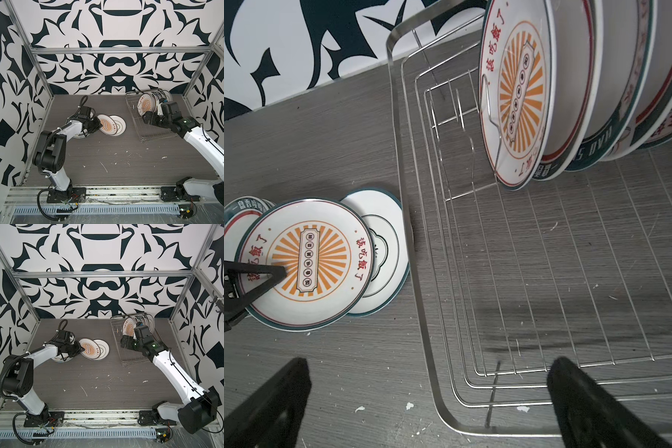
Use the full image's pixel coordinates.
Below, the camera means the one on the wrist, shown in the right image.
* **the standing plates located at (632, 77) separation from fingertips:** 0.217 m
